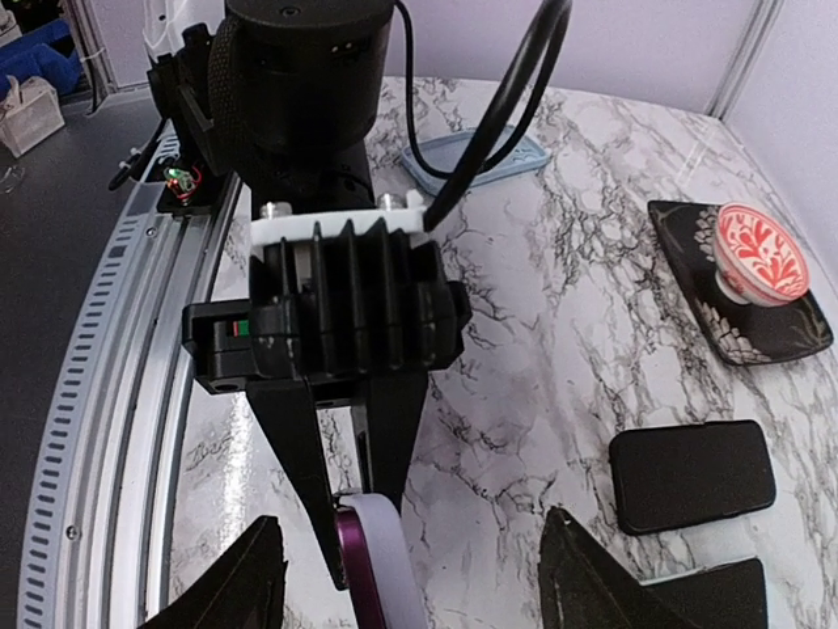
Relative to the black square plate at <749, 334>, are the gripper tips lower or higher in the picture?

Lower.

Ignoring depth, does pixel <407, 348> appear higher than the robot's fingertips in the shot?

Yes.

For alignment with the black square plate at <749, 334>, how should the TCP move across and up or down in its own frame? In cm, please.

Right: 32 centimeters, down: 8 centimeters.

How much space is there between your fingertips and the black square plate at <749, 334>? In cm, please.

40 centimeters.

